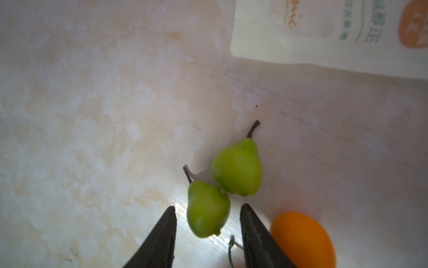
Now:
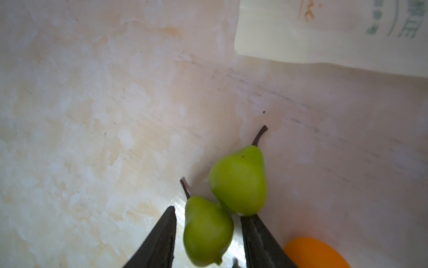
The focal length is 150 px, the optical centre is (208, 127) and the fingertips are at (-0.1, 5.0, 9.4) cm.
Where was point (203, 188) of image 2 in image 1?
[204, 174]
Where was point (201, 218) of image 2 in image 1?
[202, 197]
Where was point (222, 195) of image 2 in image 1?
[224, 180]
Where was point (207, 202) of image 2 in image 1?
[207, 185]
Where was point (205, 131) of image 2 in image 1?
[205, 124]
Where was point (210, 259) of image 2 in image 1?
[211, 231]
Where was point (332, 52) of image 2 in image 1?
[313, 54]
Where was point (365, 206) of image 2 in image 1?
[342, 185]
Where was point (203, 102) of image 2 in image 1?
[203, 98]
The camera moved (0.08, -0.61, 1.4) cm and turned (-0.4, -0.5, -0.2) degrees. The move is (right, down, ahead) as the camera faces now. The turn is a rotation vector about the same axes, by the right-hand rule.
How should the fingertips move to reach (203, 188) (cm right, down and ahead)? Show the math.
In image 1: (204, 174)
Lens distortion: small
Without the rotation = (204, 174) rotated by (0.4, 0.5, 0.2) degrees = (205, 173)
Shift in y = 173 − 188 = -15 px
Pixels from centre = 173 − 127 = 46 px
Depth = (focal length × move down − pixels from centre × move ahead) ÷ shift = (150 × (-0.61) − 46 × 1.4) ÷ (-15) = (-91.5 − 64.4) ÷ (-15) = -155.9 ÷ (-15) = 10.4 cm
Right of the camera ≈ -0.3 cm
Down from the camera ≈ 4.0 cm
Offset = (right, down, depth) − fingertips = (-0.3, 4.0, 10.4) − (-0.1, 5.0, 9.4) = (-0.2, -1.0, 1.0) cm
Between the fingers? maybe
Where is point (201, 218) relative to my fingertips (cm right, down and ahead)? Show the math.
In image 1: (202, 197)
Lens distortion: small
Without the rotation = (202, 197) rotated by (0.4, 0.5, 0.2) degrees = (203, 196)
Shift in y = 196 − 218 = -22 px
Pixels from centre = 196 − 127 = 69 px
Depth = (focal length × move down − pixels from centre × move ahead) ÷ shift = (150 × (-0.61) − 69 × 1.4) ÷ (-22) = (-91.5 − 96.6) ÷ (-22) = -188.1 ÷ (-22) = 8.5 cm
Right of the camera ≈ -0.4 cm
Down from the camera ≈ 4.8 cm
Offset = (right, down, depth) − fingertips = (-0.4, 4.8, 8.5) − (-0.1, 5.0, 9.4) = (-0.3, -0.2, -0.9) cm
Between the fingers? yes
